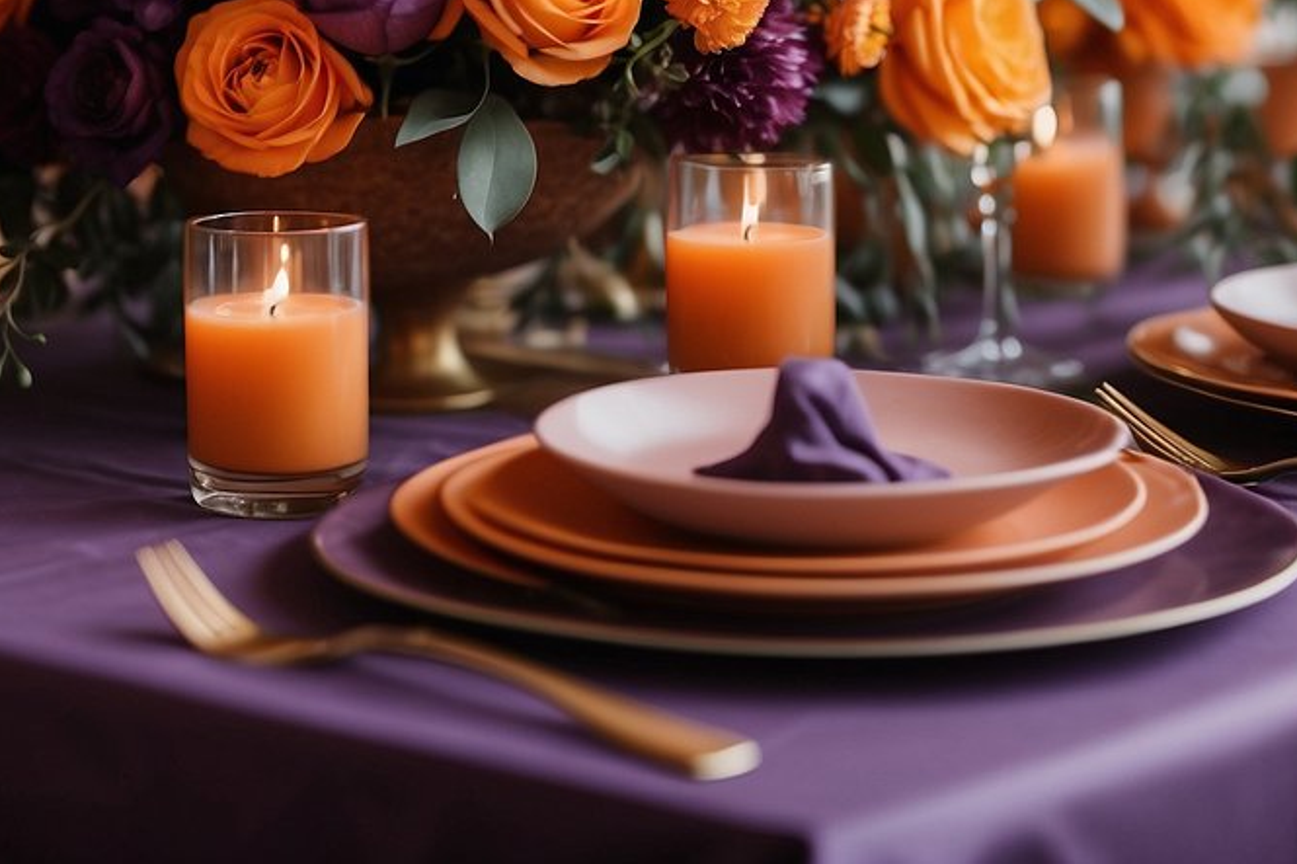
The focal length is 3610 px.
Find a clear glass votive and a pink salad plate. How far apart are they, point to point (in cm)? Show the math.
Clear glass votive: pixel (277, 361), depth ≈ 123.1 cm
Pink salad plate: pixel (804, 589), depth ≈ 105.8 cm
Difference across the image ≈ 17.5 cm
Depth difference = 123.1 − 105.8 = 17.3 cm
Straight-line distance = √(difference across the image² + depth difference²) = √(17.5² + 17.3²) = 24.6 cm
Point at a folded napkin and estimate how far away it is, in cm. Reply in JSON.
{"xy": [820, 433], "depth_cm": 112.1}
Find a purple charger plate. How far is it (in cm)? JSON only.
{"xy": [987, 627], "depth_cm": 106.6}
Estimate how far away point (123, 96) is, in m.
1.339
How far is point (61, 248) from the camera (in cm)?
139.7
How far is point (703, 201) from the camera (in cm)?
135.6
